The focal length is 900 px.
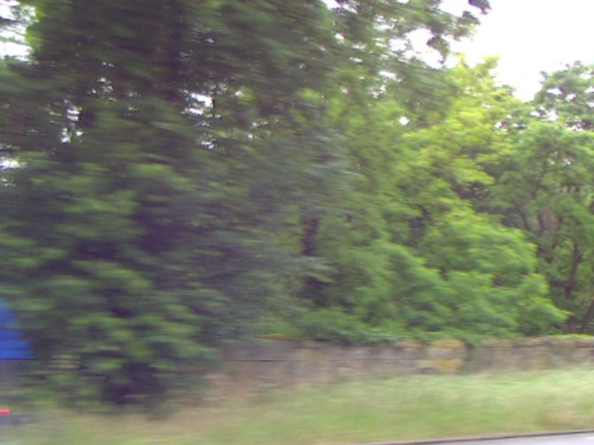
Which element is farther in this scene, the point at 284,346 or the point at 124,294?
the point at 284,346

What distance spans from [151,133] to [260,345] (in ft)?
17.6

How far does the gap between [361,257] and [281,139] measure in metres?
9.95

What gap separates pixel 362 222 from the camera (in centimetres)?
2583

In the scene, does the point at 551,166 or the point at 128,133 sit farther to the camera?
the point at 551,166

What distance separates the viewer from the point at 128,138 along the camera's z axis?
11616 mm

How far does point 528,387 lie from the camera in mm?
15144

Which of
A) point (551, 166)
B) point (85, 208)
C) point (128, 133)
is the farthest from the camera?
point (551, 166)

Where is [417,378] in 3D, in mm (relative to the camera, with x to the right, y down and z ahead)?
(1965, 2539, 15644)

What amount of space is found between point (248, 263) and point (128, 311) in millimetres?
2089

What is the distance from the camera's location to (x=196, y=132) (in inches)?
446

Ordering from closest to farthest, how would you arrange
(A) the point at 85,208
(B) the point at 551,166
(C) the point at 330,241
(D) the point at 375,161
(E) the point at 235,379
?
(A) the point at 85,208, (E) the point at 235,379, (C) the point at 330,241, (D) the point at 375,161, (B) the point at 551,166

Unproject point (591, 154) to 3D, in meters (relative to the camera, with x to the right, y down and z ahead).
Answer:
(9.45, -2.02, 32.68)

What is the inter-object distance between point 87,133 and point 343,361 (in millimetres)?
7532

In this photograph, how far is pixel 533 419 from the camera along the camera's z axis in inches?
502

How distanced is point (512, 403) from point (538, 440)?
5.96ft

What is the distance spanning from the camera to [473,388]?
44.8 ft

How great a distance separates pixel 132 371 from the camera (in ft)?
37.3

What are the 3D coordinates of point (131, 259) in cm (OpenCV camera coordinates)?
(-215, 44, 1162)

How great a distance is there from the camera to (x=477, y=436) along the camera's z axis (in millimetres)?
11330

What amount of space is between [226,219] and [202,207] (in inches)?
47.7

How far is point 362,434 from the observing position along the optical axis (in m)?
10.6
